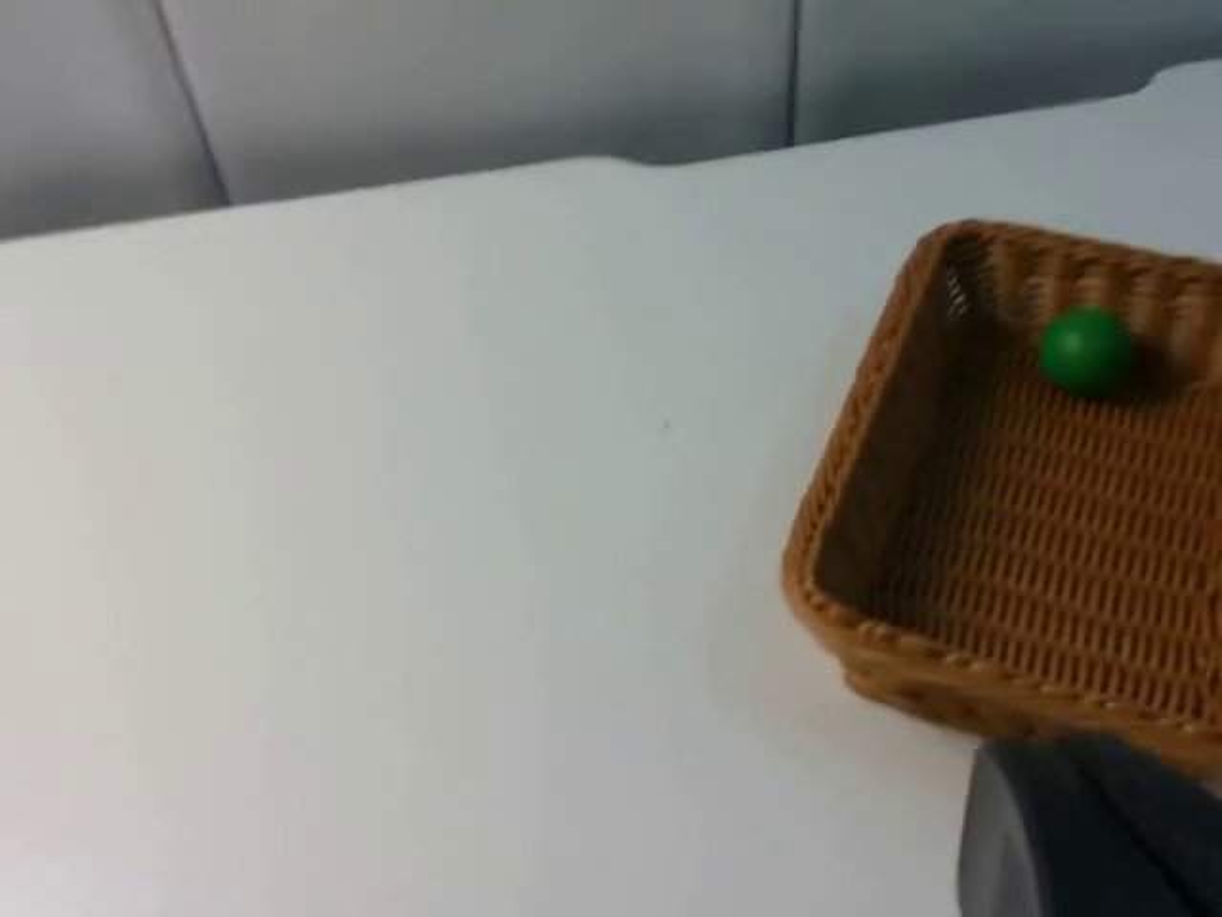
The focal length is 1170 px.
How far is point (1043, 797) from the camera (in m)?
0.102
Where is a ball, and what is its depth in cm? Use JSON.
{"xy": [1087, 352], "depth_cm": 58.0}
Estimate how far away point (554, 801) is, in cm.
45.8
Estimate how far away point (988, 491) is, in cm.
55.4
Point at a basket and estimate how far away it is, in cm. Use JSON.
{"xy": [955, 673], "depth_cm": 43.3}
